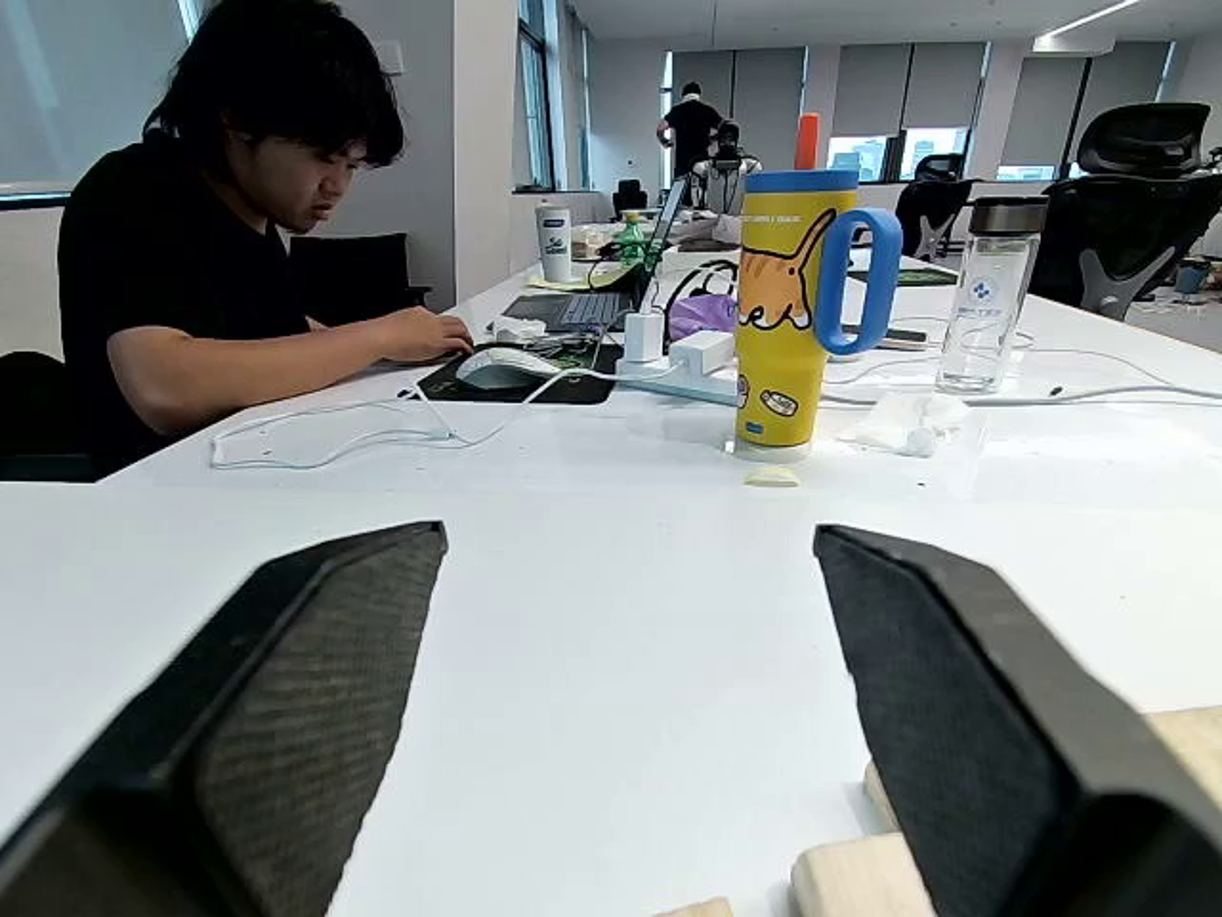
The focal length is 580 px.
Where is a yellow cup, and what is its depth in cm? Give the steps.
Position in the image: (799, 218)
Endpoints: (814, 424), (823, 170)
Size in the image = √((823 − 814)² + (424 − 170)²) = 254 px
True size ≈ 19.3 cm
Distance = focal length × true size ÷ size in the image = 580 × 19.3 ÷ 254 = 44.1 cm
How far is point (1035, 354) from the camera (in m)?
0.734
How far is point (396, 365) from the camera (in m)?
0.780
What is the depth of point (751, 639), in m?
0.281
